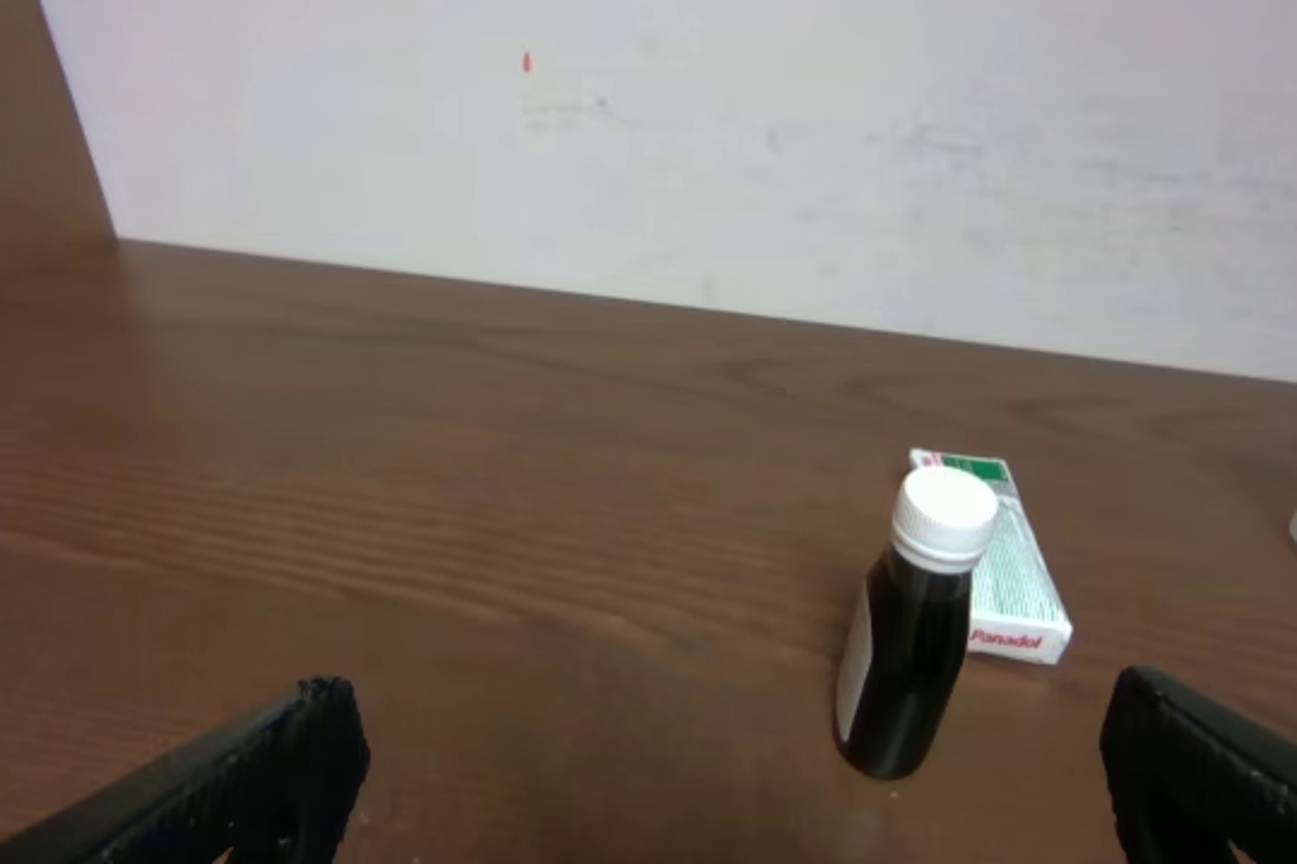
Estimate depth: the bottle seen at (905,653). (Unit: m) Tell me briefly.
In this image, the depth of the bottle seen at (905,653) is roughly 0.250 m.
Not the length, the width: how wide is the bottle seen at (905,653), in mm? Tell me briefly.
The span of the bottle seen at (905,653) from edge to edge is 36 mm.
